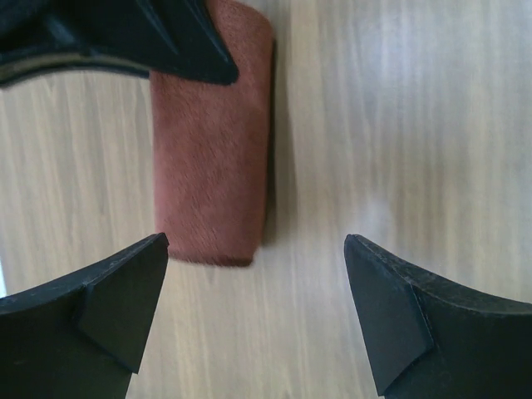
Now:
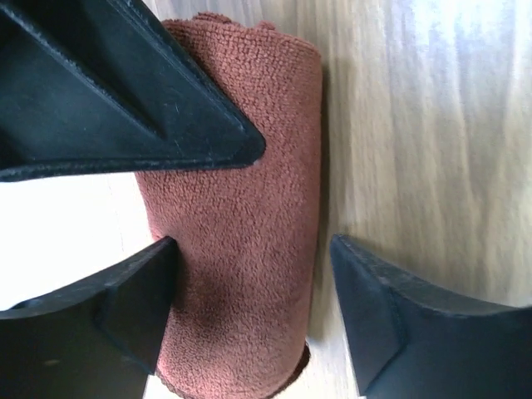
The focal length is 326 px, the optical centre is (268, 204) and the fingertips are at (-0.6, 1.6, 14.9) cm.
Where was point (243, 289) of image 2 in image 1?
[215, 184]
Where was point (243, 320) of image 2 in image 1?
[213, 205]
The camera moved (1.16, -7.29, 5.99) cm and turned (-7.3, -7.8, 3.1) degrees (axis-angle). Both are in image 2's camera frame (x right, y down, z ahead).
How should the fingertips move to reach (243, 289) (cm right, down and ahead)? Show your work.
In image 1: (215, 184)
Lens distortion: small
Corrected for the turn = (215, 184) rotated by (7.3, 7.8, -3.1) degrees = (257, 144)
Disparity in y = 144 - 289 = -145 px
Pixels from centre = 144 - 204 = -60 px
Depth = (focal length * move down - pixels from centre * move ahead) / disparity = (326 * (-7.29) - (-60) * 5.99) / (-145) = (-2376.54 - (-359.4)) / (-145) = -2017.14 / (-145) = 13.9 cm
Right of the camera = (x - centre x) * depth / focal length = (243 - 268) * 13.9 / 326 = -1.1 cm
Down from the camera = (y - centre y) * depth / focal length = (289 - 204) * 13.9 / 326 = 3.6 cm
From the fingertips = (right, down, depth) - fingertips = (-1.1, 3.6, 13.9) - (-0.6, 1.6, 14.9) = (-0.5, 2.0, -1.0) cm
Would closing now pinch that exact spot? yes
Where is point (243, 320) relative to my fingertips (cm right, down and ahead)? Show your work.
In image 1: (213, 205)
Lens distortion: small
Corrected for the turn = (213, 205) rotated by (7.3, 7.8, -3.1) degrees = (257, 165)
Disparity in y = 165 - 320 = -155 px
Pixels from centre = 165 - 204 = -39 px
Depth = (focal length * move down - pixels from centre * move ahead) / disparity = (326 * (-7.29) - (-39) * 5.99) / (-155) = (-2376.54 - (-233.61)) / (-155) = -2142.93 / (-155) = 13.8 cm
Right of the camera = (x - centre x) * depth / focal length = (243 - 268) * 13.8 / 326 = -1.1 cm
Down from the camera = (y - centre y) * depth / focal length = (320 - 204) * 13.8 / 326 = 4.9 cm
From the fingertips = (right, down, depth) - fingertips = (-1.1, 4.9, 13.8) - (-0.6, 1.6, 14.9) = (-0.5, 3.3, -1.1) cm
Would closing now pinch that exact spot? maybe
